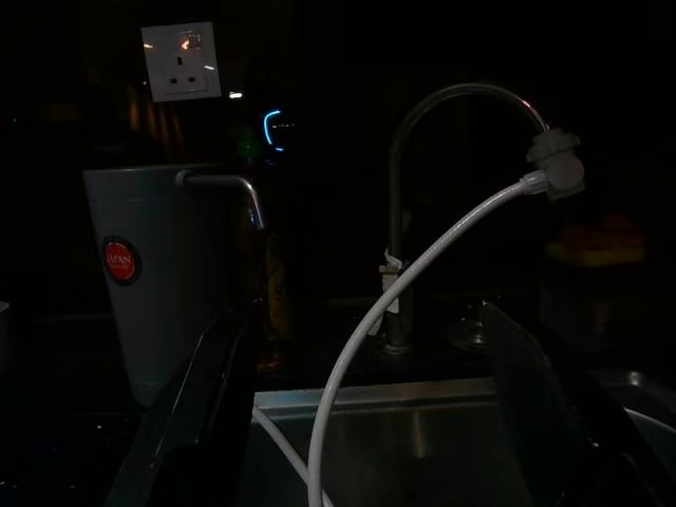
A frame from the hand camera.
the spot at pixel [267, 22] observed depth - 49.1 cm
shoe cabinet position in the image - not in view
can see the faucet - true
